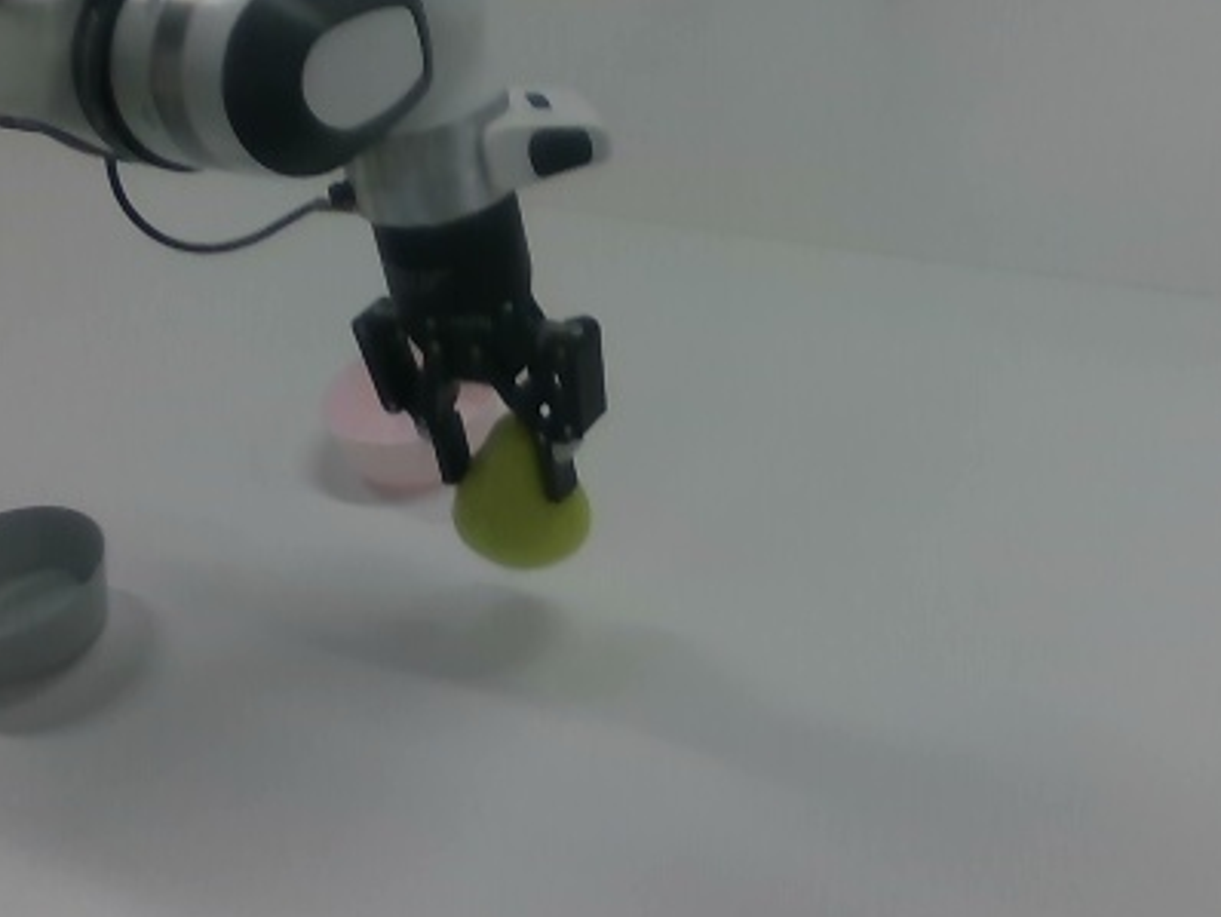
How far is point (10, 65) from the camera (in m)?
0.809
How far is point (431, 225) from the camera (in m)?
0.925
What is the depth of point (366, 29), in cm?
80.0
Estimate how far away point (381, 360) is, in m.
0.995
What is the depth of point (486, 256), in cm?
91.4
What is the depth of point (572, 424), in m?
0.949
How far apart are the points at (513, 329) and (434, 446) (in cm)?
10.7
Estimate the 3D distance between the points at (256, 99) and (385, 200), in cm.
12.6
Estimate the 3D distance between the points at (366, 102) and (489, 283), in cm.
14.3
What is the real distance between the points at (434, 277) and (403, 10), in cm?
15.0
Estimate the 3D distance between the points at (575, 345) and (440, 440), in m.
0.121
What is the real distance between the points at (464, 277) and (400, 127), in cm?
8.6
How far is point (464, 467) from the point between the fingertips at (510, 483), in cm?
3.2
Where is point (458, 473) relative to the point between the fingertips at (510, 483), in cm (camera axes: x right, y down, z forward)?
-2.9, -0.4, 1.1
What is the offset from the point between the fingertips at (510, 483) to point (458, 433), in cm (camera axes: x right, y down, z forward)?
-2.9, -2.6, 0.8
